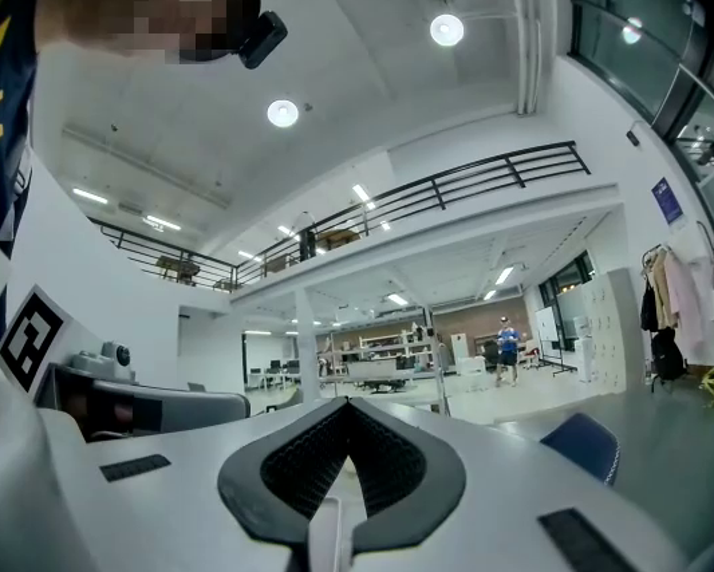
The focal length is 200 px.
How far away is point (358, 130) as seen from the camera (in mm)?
3534

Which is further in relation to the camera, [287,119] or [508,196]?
[287,119]

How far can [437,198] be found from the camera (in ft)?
9.89

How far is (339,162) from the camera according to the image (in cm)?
385.2

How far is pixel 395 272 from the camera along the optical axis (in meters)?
3.88

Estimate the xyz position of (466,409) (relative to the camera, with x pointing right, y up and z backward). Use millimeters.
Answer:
(2036, -2214, -3081)

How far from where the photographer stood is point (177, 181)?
3.50m

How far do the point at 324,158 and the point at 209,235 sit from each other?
3.77m

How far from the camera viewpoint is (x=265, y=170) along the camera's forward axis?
13.468ft

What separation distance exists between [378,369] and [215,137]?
5.22 metres

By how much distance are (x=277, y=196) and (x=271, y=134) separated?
1317 mm

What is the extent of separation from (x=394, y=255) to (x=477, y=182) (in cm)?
178.8

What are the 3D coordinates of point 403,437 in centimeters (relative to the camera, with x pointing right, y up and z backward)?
(1.8, -5.6, -6.3)

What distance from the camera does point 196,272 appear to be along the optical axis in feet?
13.10

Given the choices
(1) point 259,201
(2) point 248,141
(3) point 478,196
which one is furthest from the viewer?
(1) point 259,201

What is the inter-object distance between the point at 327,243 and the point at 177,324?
9.420ft

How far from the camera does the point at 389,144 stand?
11.742ft

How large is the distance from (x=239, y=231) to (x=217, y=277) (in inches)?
50.89

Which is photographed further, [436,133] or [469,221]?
[436,133]

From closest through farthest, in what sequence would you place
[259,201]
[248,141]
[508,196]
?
[508,196]
[248,141]
[259,201]

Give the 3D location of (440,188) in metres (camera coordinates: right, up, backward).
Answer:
(1.340, 1.590, -3.023)

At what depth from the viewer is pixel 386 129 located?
347.4 cm

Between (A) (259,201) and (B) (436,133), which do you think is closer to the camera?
(B) (436,133)
